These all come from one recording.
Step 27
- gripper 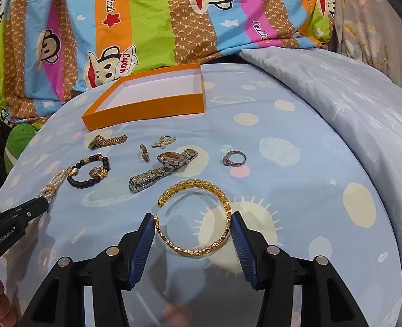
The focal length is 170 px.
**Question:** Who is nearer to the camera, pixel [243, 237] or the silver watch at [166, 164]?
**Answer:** pixel [243, 237]

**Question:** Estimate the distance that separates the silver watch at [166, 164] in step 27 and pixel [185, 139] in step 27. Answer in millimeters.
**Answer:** 53

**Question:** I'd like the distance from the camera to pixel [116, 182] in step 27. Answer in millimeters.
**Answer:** 171

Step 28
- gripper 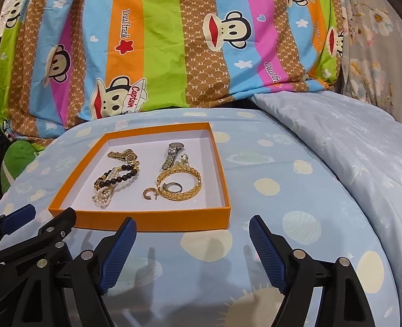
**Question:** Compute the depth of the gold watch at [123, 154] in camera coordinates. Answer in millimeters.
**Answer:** 276

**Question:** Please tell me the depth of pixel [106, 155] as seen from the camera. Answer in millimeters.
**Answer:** 291

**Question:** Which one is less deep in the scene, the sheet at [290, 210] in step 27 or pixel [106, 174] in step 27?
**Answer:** sheet at [290, 210] in step 27

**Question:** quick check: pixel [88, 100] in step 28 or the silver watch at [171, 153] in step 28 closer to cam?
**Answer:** silver watch at [171, 153] in step 28

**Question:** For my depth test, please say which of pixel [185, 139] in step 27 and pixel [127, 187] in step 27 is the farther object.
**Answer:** pixel [185, 139] in step 27

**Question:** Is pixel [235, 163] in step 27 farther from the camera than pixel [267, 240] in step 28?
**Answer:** yes

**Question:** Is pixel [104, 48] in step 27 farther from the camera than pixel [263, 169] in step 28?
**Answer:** yes

